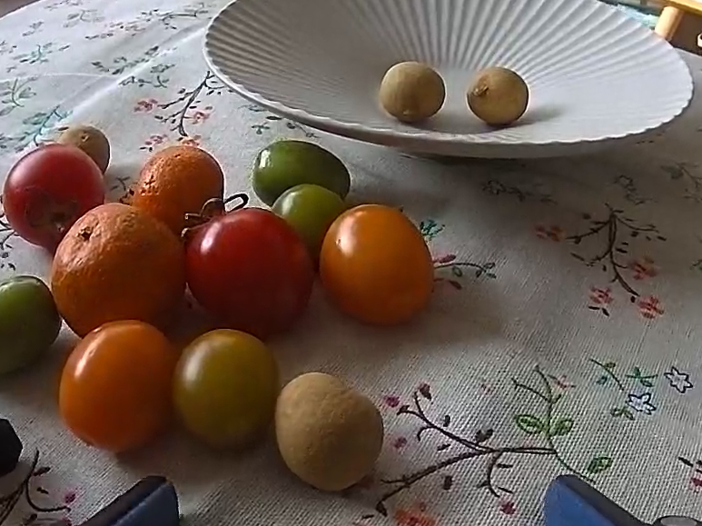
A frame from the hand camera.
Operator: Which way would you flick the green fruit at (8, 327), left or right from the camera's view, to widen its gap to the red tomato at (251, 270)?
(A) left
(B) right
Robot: A
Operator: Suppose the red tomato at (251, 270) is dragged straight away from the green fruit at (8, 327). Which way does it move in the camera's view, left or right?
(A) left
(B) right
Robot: B
